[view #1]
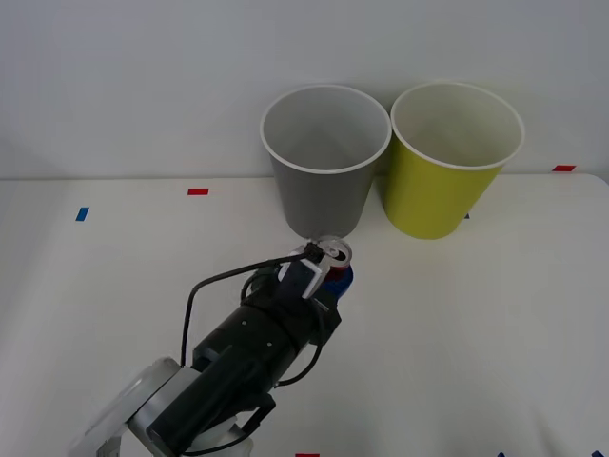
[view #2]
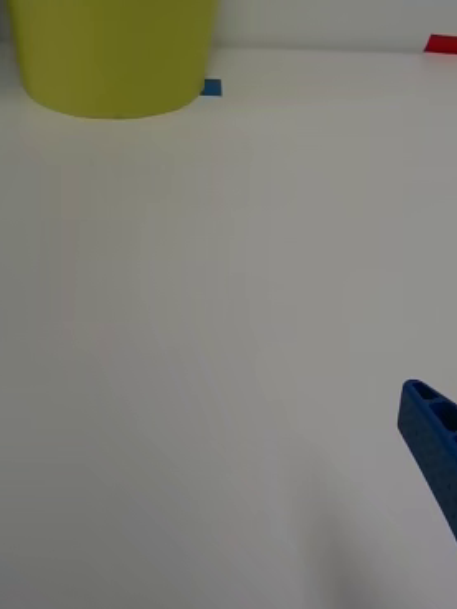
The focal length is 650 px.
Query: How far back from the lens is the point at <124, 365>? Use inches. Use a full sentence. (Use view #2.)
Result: The point at <124, 365> has a depth from the camera of 11.8 inches.
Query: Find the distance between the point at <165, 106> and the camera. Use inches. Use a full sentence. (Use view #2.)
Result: The distance from the camera to the point at <165, 106> is 19.5 inches.
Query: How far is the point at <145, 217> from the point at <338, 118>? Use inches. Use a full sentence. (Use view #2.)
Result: Measured in 3D, the distance from the point at <145, 217> to the point at <338, 118> is 8.2 inches.
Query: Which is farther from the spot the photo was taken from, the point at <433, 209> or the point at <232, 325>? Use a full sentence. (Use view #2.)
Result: In terms of distance to the camera, between the point at <433, 209> and the point at <232, 325> the larger belongs to the point at <433, 209>.
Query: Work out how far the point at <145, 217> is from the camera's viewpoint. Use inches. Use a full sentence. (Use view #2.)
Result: From the lens, the point at <145, 217> is about 15.5 inches away.
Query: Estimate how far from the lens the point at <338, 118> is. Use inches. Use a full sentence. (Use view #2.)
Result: Along the camera's viewing axis, the point at <338, 118> is 20.3 inches out.
